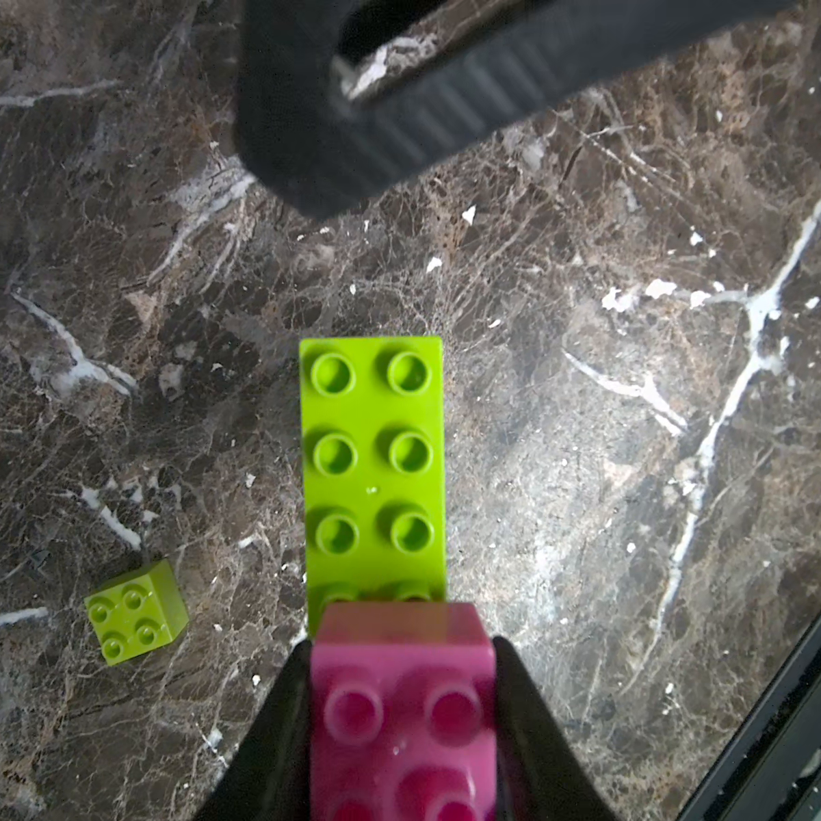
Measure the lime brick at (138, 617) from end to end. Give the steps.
Actual size ≈ 3.4 cm
Edges: (122, 575), (151, 649)
Size in pixels = √((151 − 122)² + (649 − 575)²) = 79 px
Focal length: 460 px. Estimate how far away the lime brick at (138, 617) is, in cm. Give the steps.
Distance = focal length × actual size / size in pixels = 460 × 3.4 / 79 = 19.8 cm
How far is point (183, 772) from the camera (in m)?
0.231
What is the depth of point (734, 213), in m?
0.227
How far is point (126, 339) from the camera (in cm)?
22.2
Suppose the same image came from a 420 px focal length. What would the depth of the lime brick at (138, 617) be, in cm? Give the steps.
Distance = focal length × actual size / size in pixels = 420 × 3.4 / 79 = 18.1 cm
